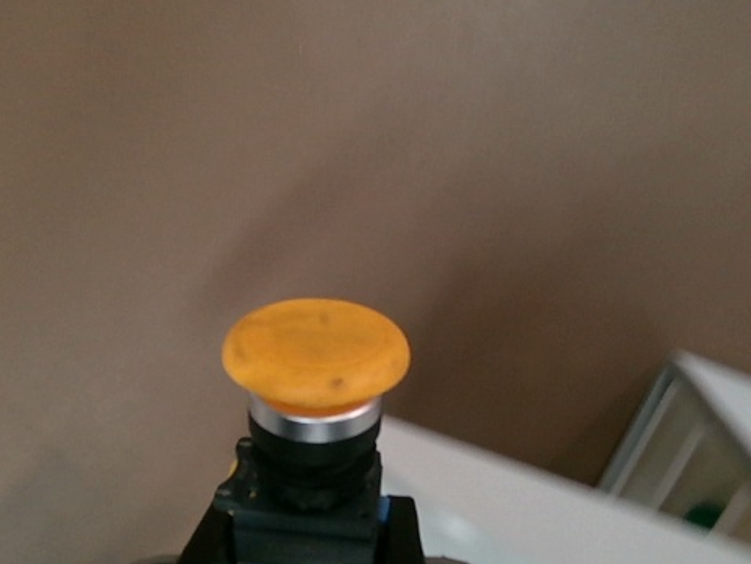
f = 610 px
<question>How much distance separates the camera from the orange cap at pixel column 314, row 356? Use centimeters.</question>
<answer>12.8 cm</answer>
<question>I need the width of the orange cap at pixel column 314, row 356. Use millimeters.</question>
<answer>41 mm</answer>
